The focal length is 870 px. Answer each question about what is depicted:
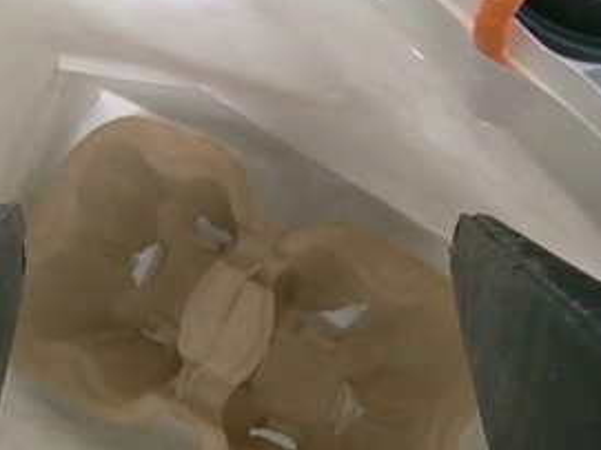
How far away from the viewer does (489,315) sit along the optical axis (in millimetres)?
133

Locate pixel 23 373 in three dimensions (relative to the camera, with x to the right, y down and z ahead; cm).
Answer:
(-10.0, 5.3, 31.5)

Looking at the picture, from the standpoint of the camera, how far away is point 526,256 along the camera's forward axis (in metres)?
0.12

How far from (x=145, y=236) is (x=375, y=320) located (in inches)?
3.85

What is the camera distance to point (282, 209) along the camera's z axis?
36.0 centimetres

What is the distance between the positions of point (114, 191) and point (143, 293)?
0.155 feet

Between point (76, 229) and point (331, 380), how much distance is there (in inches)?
4.52

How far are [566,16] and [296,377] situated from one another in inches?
6.62

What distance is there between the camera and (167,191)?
0.34 m

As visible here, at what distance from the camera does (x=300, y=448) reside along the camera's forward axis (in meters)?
0.34

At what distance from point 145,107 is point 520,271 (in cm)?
25.3

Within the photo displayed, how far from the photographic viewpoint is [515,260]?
12.1 centimetres

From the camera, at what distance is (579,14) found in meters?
0.25

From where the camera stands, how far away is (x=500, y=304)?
12.8cm

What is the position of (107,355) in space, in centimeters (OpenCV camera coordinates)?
(-7.0, 4.7, 31.5)

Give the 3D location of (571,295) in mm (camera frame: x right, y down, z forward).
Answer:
(32, 8, 105)

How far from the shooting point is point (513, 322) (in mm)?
122
